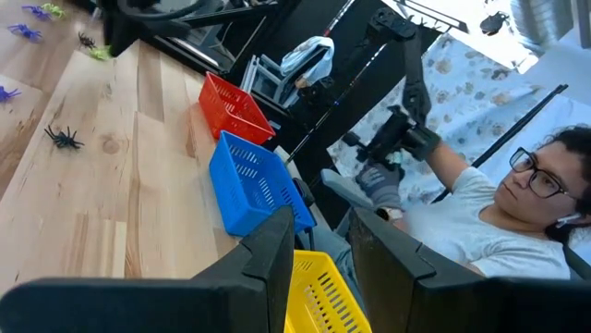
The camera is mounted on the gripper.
What's the z-distance of the spot at 58,20 from the camera in m? A rough figure will do.
0.47 m.
distance from the spot at 557,60 to the spot at 136,155 in m? A rough figure will do.
2.67 m.
How much more distant than the spot at 77,146 is the spot at 73,95 in m? A rough figure will do.
0.05 m.
